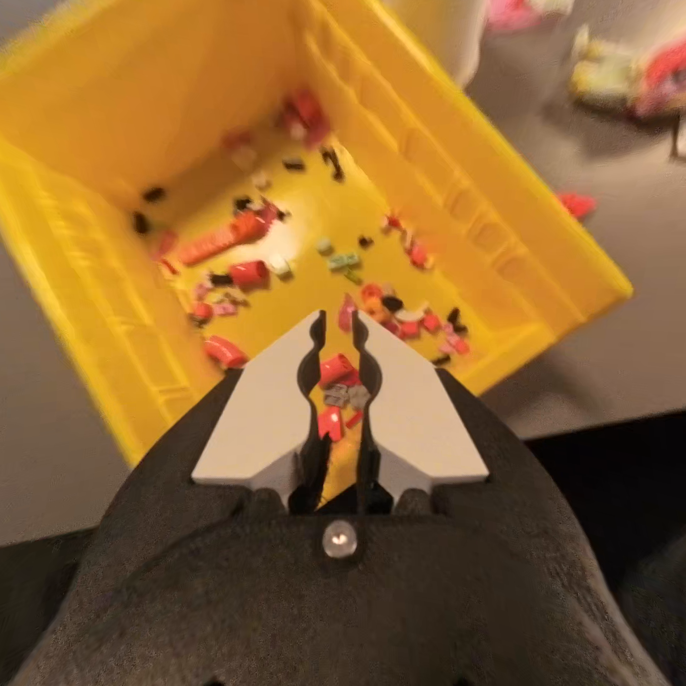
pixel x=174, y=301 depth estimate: 23 centimetres
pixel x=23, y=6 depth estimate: 28 centimetres
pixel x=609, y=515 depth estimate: 28 centimetres
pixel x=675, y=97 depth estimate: 20 centimetres
